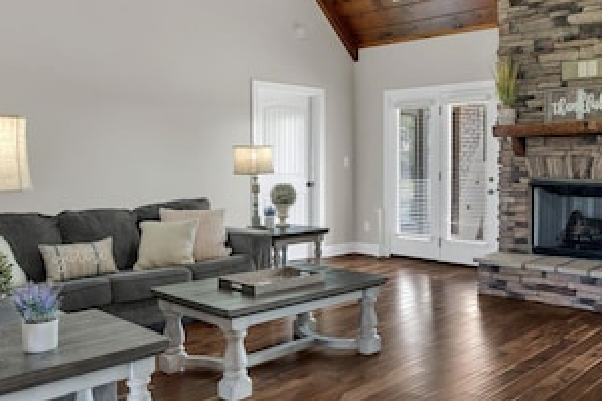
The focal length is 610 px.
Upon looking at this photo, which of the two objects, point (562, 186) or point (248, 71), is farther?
point (248, 71)

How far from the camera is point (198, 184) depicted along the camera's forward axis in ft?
20.4

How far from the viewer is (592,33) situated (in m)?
4.78

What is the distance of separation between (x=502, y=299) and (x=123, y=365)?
12.1ft

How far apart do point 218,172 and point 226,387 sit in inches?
132

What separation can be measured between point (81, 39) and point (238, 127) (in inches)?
65.9

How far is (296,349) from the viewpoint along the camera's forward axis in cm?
390

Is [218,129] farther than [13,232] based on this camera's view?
Yes

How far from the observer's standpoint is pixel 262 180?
22.5 ft

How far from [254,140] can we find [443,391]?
4033 millimetres

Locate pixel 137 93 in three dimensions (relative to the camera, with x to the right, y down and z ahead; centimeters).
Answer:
(-141, -97, 578)

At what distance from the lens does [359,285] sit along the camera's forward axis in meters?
3.72

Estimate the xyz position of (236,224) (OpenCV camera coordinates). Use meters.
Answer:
(-0.63, 0.24, 6.64)

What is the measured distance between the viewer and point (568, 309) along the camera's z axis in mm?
4641

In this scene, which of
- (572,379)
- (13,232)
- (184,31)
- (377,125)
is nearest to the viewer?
(572,379)

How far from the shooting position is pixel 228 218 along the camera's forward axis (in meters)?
6.53

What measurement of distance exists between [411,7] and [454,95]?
1.08m

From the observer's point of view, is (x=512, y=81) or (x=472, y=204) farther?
(x=472, y=204)

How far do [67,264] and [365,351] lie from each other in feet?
6.96

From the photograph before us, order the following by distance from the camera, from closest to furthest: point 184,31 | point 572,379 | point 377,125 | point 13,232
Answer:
point 572,379 < point 13,232 < point 184,31 < point 377,125

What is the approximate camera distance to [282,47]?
6.79 meters

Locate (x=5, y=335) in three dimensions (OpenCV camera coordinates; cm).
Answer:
(-104, 48, 246)

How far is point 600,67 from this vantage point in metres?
4.73
